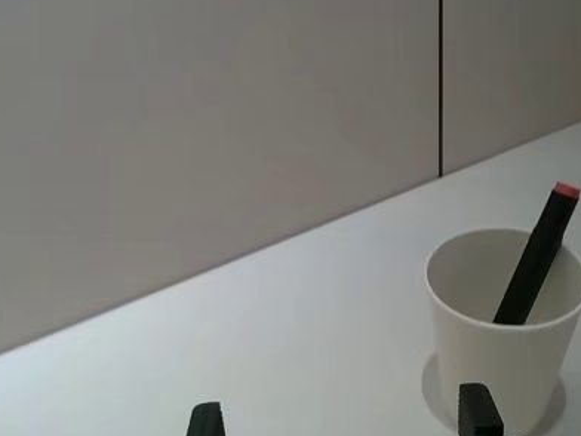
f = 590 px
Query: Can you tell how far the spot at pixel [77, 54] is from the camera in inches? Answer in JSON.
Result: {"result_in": 15.5}
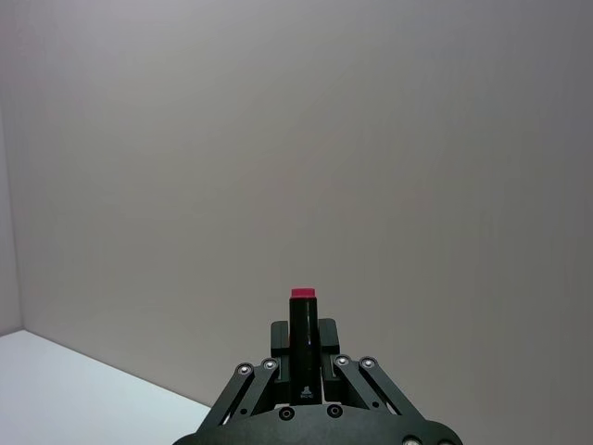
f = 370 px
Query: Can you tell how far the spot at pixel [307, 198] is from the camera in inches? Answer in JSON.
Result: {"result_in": 15.3}
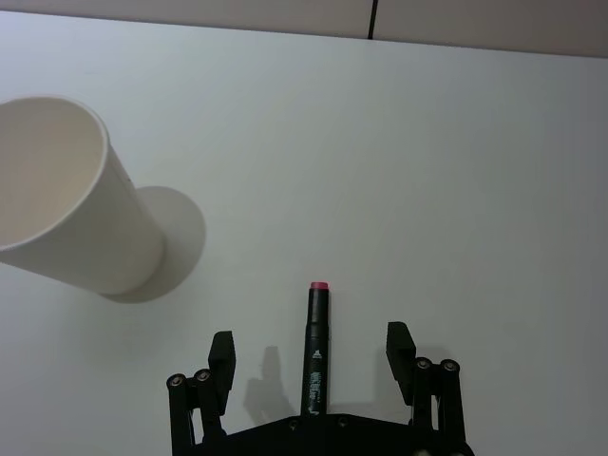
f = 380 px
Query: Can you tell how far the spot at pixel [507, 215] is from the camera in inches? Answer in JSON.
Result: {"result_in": 11.4}
